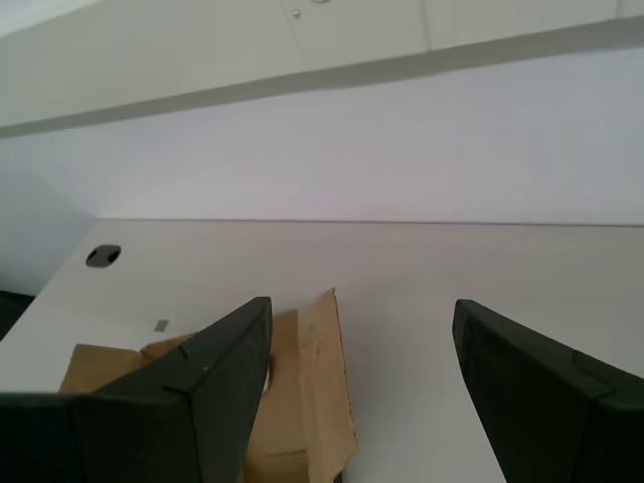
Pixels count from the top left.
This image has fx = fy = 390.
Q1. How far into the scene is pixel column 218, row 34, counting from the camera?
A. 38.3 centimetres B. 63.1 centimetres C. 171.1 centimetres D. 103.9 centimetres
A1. A

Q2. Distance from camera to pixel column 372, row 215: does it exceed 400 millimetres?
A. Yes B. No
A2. A

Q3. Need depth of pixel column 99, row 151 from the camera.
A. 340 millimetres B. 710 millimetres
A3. B

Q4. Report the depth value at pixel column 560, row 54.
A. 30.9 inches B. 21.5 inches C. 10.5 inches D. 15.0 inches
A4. D

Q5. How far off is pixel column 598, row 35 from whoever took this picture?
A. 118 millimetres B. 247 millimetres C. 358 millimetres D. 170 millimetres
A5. C

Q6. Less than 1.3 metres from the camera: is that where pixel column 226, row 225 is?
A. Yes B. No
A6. A

